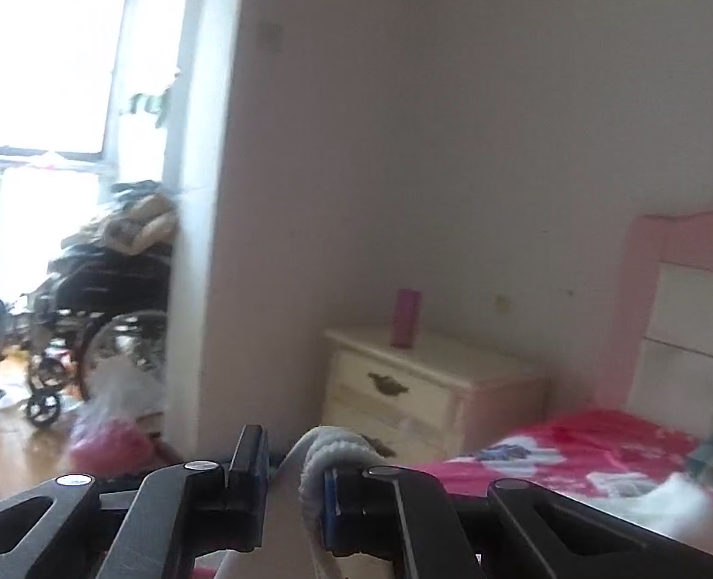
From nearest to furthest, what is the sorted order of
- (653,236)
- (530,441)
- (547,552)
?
(547,552)
(530,441)
(653,236)

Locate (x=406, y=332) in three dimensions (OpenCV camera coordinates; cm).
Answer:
(14.1, 12.2, 165.3)

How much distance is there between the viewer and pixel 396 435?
1.555 meters

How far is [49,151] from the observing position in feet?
9.081

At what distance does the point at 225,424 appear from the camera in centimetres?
176.4

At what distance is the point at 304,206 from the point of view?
1800 millimetres

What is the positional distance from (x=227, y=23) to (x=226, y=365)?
105.3 centimetres

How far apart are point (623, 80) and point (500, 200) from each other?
555 millimetres

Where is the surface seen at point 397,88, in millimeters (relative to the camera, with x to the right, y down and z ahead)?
(153, -699, 1962)

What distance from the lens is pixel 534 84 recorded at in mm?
1705

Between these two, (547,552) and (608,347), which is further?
(608,347)

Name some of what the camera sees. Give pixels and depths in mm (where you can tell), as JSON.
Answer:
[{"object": "beige garment", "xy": [327, 454]}, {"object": "pink bed", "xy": [559, 454], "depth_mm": 1115}]

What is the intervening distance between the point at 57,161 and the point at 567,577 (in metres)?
3.223

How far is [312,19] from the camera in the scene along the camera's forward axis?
1.733 meters

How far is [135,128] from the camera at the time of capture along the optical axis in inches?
109.88

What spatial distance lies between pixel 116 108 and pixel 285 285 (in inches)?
74.01

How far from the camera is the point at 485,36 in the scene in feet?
6.069

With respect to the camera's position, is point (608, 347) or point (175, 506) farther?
point (608, 347)
